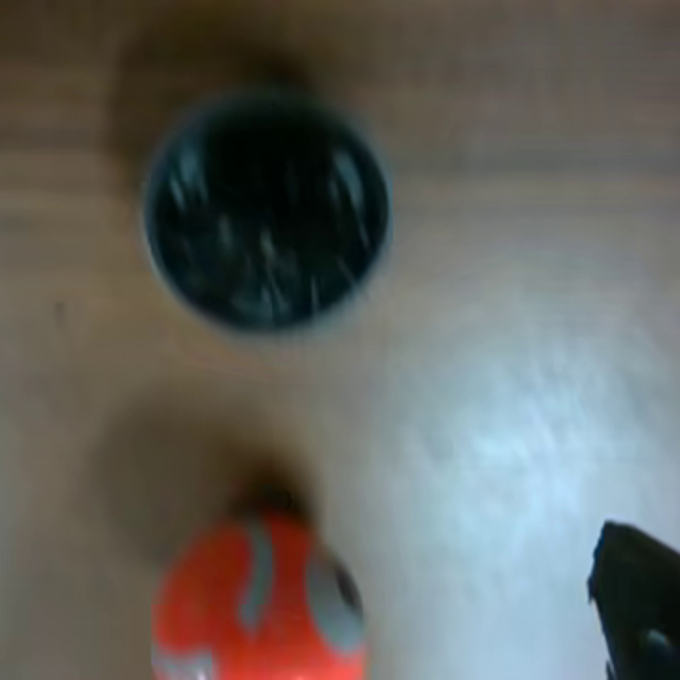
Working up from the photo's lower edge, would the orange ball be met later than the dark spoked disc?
no
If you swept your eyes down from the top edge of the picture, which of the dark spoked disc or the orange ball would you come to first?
the dark spoked disc
